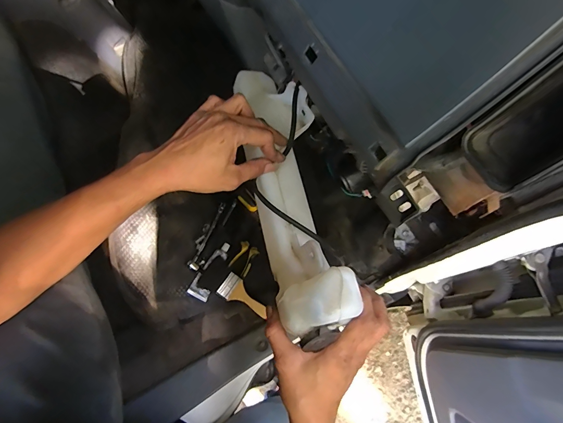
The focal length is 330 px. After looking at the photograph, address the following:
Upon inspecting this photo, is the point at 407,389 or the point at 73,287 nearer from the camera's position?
the point at 73,287

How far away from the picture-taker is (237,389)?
70.6 centimetres

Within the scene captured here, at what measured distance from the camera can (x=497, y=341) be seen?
0.503 meters

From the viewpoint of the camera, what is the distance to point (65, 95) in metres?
0.588

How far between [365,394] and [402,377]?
0.160 meters

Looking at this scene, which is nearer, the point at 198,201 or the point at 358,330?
the point at 358,330

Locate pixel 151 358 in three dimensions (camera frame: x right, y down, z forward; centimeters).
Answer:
(-22.1, 25.0, 55.4)

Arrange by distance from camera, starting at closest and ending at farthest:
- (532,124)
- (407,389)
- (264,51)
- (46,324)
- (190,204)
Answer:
(532,124), (46,324), (264,51), (190,204), (407,389)

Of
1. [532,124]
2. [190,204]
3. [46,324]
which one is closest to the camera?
[532,124]

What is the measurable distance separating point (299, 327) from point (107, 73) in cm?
69.9

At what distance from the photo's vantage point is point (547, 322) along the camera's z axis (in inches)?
16.85

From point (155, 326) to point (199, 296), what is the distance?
132 mm

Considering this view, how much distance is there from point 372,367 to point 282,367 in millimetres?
1120

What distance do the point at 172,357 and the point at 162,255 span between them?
0.658 feet

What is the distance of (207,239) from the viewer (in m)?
0.743

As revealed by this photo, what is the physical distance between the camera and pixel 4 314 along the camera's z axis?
34.5 centimetres

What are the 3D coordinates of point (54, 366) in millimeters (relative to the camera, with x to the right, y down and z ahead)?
(-252, 172, 358)

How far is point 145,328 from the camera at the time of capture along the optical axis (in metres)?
0.561

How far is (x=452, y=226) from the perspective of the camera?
0.660 meters

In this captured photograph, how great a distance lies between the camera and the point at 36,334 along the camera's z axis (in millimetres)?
361

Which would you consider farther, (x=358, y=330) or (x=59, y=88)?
(x=59, y=88)

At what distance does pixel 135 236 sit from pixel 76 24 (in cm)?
45.4

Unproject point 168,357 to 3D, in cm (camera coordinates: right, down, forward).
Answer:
(-20.4, 26.3, 58.7)
